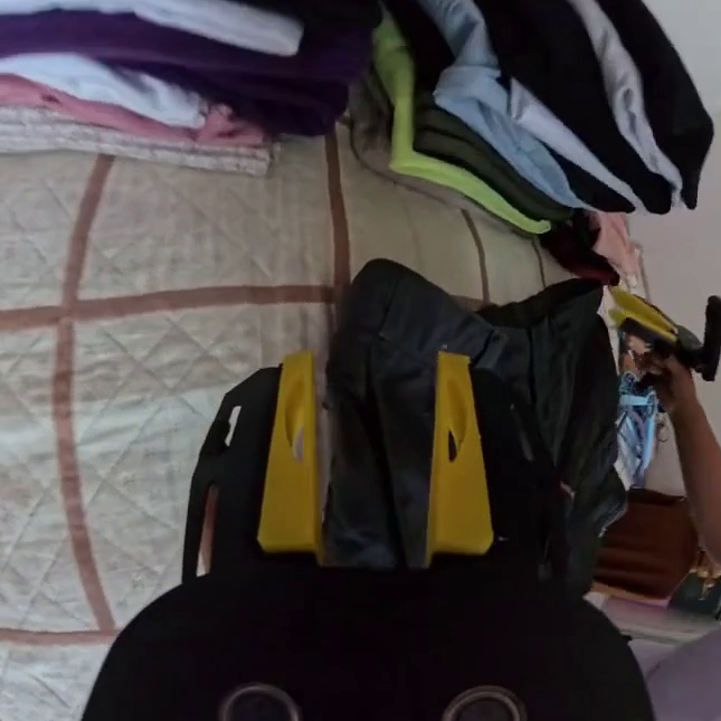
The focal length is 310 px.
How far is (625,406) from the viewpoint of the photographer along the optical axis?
2.175ft

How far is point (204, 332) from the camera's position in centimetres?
19.3

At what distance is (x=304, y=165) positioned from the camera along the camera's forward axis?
25.7 cm

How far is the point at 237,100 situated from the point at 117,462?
9.56 inches

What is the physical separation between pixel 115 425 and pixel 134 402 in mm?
19

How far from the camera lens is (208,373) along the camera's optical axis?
0.627 feet

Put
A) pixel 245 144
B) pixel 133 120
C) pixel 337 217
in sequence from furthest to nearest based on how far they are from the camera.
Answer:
pixel 337 217
pixel 245 144
pixel 133 120

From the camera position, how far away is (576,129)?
0.162 metres

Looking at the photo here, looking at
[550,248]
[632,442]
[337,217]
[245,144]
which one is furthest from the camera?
[632,442]

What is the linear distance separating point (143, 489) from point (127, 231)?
16.9 centimetres

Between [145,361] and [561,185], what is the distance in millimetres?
422

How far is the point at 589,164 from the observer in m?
0.204

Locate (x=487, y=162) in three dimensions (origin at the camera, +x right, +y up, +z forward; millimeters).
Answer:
(111, 172, 228)

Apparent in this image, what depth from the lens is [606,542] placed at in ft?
3.127

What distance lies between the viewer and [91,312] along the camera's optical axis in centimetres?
15.2

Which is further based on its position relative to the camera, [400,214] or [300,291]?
[400,214]

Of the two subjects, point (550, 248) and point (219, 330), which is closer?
point (219, 330)

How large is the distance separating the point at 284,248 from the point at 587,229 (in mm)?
533

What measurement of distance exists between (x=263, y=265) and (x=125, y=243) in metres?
0.102

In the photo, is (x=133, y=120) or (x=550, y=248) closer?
(x=133, y=120)

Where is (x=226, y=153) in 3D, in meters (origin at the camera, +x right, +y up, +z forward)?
(-0.103, 0.158, 0.197)

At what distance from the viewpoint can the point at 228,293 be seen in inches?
8.08

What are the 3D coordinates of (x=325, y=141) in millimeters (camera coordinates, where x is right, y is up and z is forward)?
(-36, 227, 278)
